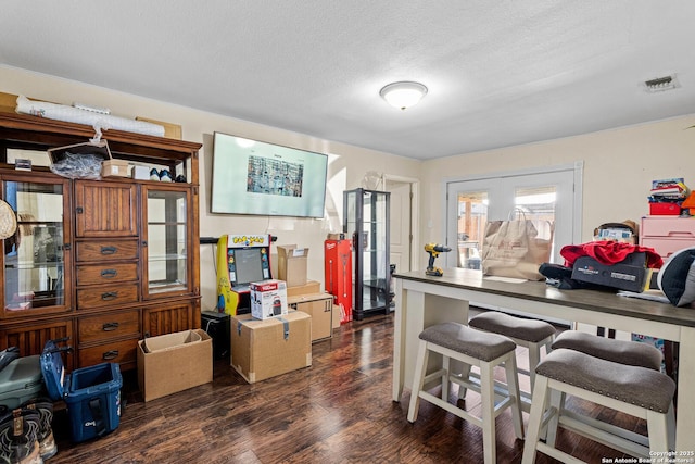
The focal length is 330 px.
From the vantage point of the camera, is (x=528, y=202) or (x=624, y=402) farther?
(x=528, y=202)

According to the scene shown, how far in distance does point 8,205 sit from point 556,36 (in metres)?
3.61

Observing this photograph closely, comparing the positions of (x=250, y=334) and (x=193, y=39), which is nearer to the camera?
(x=193, y=39)

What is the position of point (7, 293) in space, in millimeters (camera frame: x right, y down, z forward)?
(-2328, 423, 2230)

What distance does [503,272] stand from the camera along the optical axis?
2039 millimetres

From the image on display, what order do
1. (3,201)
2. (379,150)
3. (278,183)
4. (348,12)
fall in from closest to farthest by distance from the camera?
(348,12), (3,201), (278,183), (379,150)

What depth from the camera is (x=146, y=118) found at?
9.49ft

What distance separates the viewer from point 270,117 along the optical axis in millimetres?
3547

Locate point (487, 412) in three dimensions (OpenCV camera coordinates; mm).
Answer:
(716, 925, 1674)

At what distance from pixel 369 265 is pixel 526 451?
3.29 metres

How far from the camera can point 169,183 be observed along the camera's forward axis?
2.75 m

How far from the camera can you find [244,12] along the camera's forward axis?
5.92ft

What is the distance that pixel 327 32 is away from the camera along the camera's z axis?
1.96m

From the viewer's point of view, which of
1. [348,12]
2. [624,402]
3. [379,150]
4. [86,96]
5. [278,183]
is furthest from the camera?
[379,150]

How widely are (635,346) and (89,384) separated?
3325 millimetres

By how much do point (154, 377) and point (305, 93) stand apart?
2.53m

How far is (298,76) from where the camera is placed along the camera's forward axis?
2.56m

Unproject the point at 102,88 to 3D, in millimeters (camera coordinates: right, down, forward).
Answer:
(-2090, -1223, 2783)

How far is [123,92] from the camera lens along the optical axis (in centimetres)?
288

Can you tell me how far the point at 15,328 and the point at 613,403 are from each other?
3.40 m

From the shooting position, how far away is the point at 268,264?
3.51 m

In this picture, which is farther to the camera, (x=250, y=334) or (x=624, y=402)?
(x=250, y=334)

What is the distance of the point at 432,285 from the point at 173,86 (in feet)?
8.68
